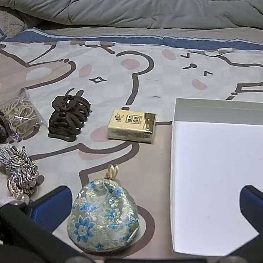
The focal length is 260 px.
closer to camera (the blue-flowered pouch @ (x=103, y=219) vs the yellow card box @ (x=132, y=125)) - the blue-flowered pouch
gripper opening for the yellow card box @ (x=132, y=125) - 5.3 cm
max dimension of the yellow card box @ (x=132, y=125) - 7.6 cm
